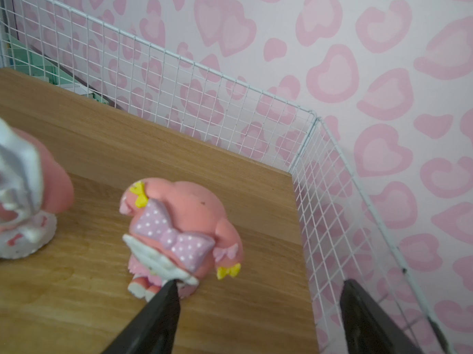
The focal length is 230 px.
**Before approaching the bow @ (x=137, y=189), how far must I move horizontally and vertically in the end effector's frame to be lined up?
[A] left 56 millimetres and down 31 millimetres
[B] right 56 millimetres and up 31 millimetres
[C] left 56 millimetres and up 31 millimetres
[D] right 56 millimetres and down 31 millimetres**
C

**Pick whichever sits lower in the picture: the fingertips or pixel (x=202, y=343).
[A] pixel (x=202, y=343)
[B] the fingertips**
A

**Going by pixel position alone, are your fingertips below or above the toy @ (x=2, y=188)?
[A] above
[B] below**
B

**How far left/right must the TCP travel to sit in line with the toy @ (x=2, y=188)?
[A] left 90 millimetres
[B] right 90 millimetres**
A

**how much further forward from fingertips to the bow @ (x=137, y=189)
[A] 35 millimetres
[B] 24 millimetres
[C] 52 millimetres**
B

